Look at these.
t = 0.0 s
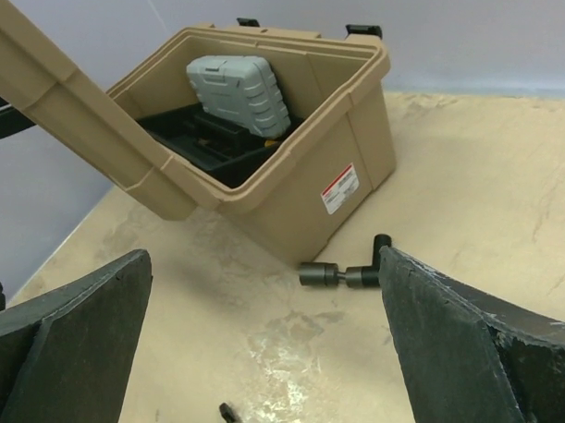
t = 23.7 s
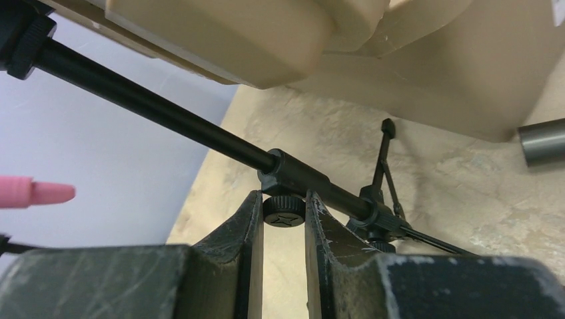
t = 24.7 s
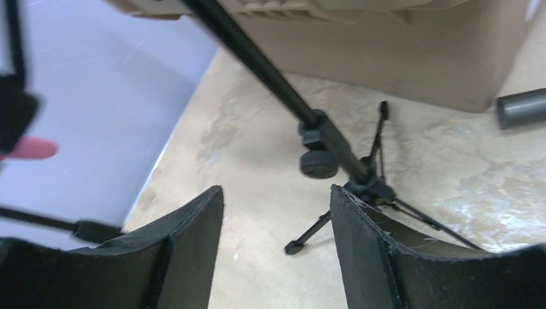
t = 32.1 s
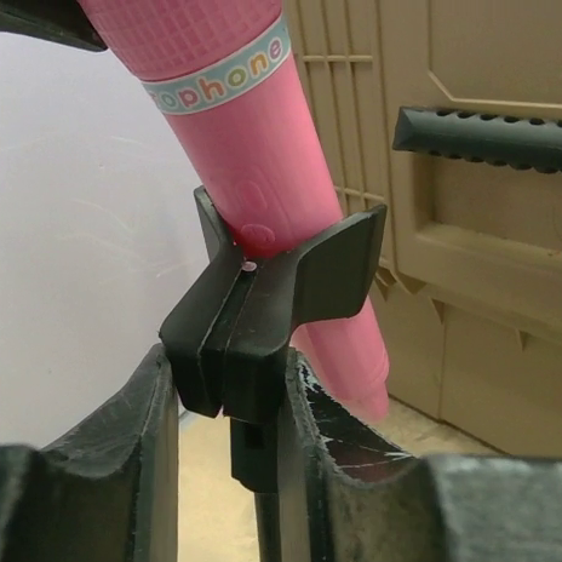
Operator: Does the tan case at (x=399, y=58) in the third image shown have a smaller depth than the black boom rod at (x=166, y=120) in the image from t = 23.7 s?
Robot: no
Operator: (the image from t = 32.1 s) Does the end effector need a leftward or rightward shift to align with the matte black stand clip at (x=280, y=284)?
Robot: right
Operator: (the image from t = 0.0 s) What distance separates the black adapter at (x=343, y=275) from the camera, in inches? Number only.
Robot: 17.5
